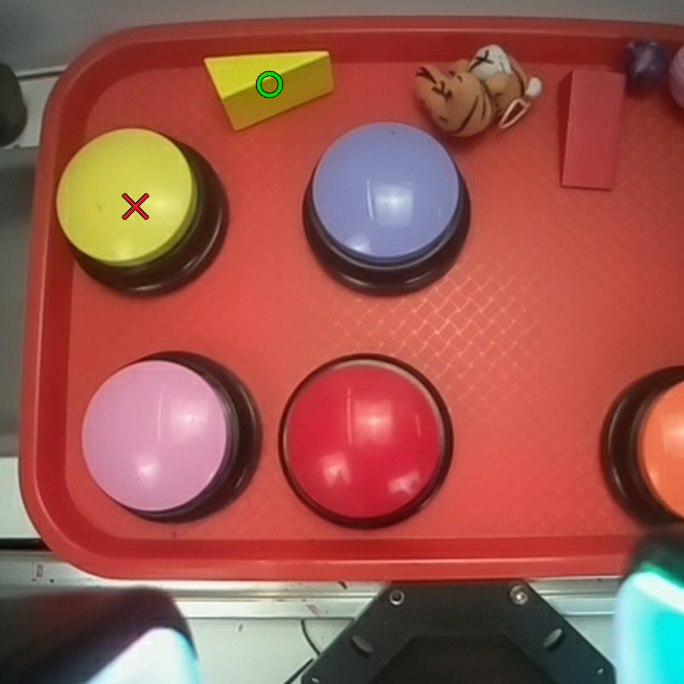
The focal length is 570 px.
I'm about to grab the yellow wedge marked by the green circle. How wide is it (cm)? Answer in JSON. {"result_cm": 3.0}
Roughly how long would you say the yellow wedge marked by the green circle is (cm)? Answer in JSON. {"result_cm": 6.0}
